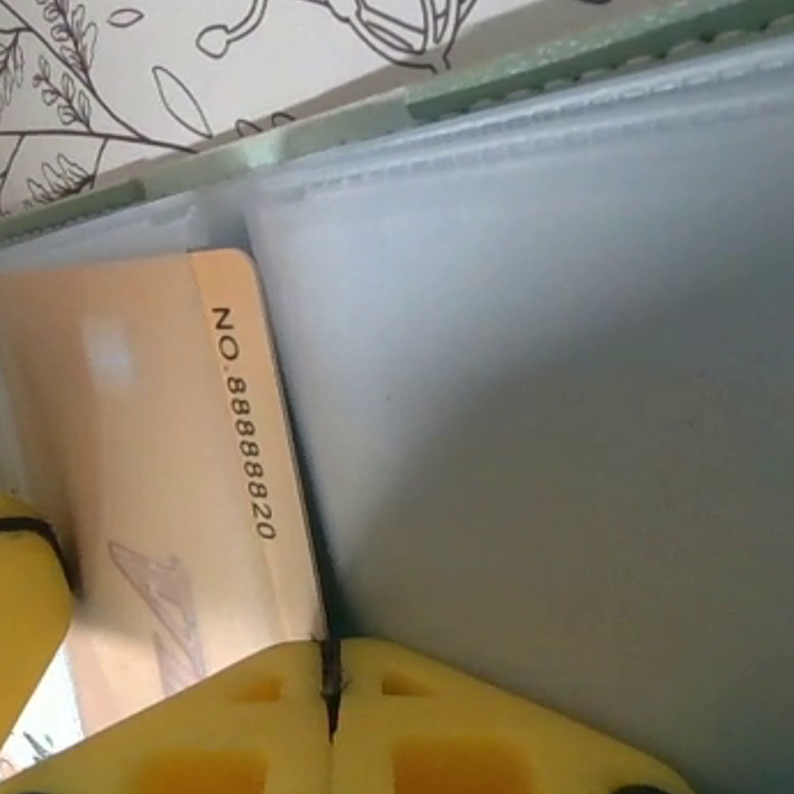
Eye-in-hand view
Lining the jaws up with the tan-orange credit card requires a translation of 0.023 metres to the left and 0.024 metres up.
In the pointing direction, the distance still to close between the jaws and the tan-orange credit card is 0.027 metres.
